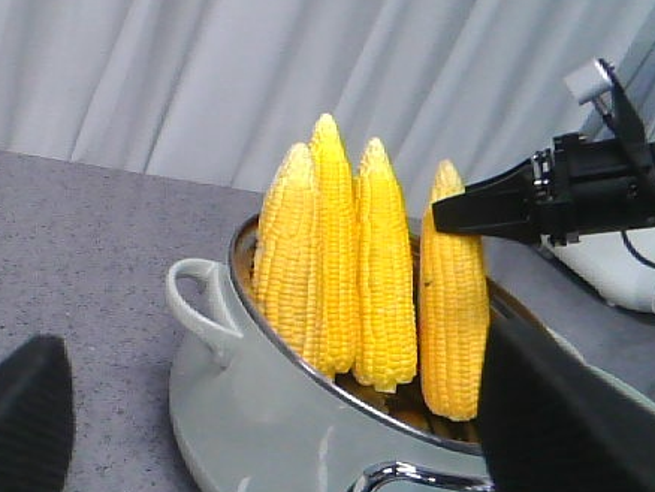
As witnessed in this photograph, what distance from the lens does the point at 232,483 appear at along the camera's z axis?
416 mm

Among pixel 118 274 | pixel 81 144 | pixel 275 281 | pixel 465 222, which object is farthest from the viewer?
pixel 81 144

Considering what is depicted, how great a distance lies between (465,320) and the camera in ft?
1.669

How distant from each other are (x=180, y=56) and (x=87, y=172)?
156 mm

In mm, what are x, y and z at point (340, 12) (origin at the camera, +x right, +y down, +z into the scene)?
(14, -254, 790)

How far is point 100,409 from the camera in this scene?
1.603 feet

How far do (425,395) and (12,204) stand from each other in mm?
397

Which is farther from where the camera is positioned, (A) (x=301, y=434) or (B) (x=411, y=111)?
(B) (x=411, y=111)

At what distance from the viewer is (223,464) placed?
0.418 meters

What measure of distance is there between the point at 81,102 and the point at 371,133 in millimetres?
360

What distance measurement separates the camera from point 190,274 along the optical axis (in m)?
0.443

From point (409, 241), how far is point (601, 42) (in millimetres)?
575

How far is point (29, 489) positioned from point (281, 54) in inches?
28.41

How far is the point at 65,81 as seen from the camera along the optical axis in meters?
0.715

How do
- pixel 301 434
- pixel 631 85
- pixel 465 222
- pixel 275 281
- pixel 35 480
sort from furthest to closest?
pixel 631 85 > pixel 465 222 > pixel 275 281 > pixel 301 434 > pixel 35 480

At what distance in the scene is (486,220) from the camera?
0.489 meters

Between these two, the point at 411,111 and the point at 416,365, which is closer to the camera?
the point at 416,365

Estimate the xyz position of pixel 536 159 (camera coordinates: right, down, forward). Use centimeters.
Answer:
(13.3, -5.6, 48.2)

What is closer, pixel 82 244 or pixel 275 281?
pixel 275 281

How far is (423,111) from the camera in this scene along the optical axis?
911 millimetres

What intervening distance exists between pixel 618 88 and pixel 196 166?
18.90 inches

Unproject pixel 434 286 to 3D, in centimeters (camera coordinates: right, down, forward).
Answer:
(7.3, 2.7, 51.4)

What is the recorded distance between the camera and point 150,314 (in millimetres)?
593
